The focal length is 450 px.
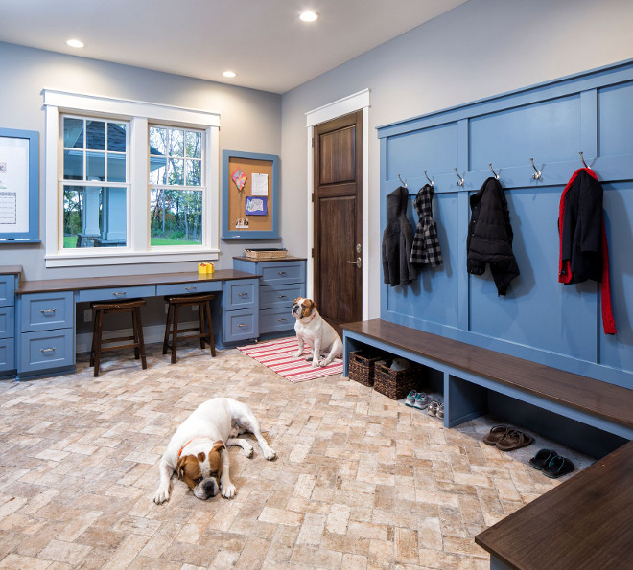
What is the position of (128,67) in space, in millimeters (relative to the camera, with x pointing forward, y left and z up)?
(4590, 1912, 2209)

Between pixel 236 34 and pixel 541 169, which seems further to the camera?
pixel 236 34

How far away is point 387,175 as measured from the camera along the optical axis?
12.5 ft

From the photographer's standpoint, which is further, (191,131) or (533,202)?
(191,131)

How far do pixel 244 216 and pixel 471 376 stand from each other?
11.6 feet

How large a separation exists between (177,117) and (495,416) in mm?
4214

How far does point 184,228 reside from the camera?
515cm

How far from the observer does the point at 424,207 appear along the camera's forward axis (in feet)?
11.1

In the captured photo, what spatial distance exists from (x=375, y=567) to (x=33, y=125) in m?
4.53

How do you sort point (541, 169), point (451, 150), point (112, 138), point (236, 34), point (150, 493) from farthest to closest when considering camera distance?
point (112, 138), point (236, 34), point (451, 150), point (541, 169), point (150, 493)

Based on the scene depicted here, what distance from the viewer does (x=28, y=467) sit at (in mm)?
2340

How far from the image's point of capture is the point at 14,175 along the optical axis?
4102 mm

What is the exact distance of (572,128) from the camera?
2.51 m

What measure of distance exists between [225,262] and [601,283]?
3932 mm

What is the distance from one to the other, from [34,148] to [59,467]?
3.11 meters

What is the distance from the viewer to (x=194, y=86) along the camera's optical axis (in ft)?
16.3

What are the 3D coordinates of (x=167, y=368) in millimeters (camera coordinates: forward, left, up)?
(4027, 1328, -743)

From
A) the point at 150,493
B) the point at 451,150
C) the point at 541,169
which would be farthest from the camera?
the point at 451,150

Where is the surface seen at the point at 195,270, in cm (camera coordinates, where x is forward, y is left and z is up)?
(513, 138, 16)

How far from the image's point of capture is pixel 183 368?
4.03 meters

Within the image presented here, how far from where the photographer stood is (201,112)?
5.00 metres

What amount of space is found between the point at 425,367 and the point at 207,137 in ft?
11.5

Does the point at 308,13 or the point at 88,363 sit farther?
the point at 88,363
